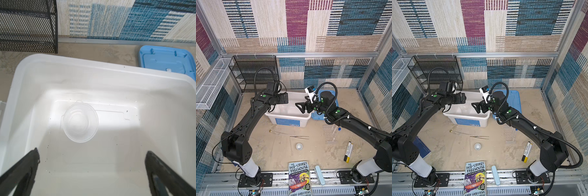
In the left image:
1. move needed by the fingertips to reach the white bin at (94,65), gripper frame
Give it in inches. Digits only. Count right and down and forward as positive.
(0.2, -1.8, 4.9)
